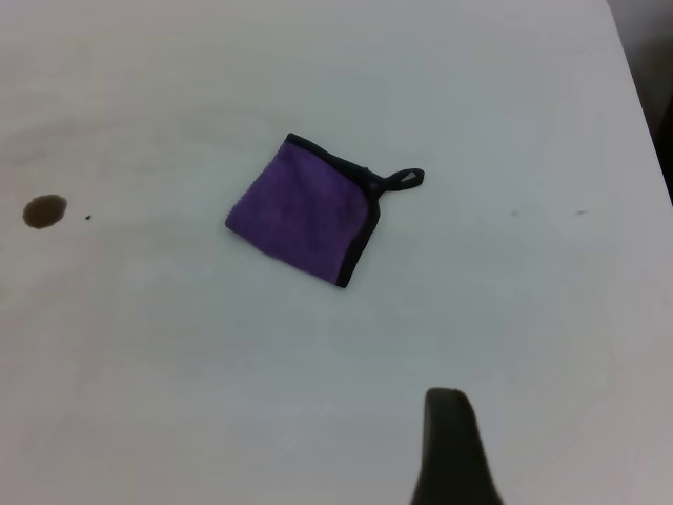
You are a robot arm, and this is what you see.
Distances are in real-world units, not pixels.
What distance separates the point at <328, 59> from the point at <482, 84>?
15.8 cm

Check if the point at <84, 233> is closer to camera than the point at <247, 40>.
yes

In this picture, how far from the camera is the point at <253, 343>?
49.8 cm

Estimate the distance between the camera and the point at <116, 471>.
44.7 cm

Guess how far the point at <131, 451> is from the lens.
45.4 cm

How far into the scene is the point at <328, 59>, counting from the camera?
66.2 cm

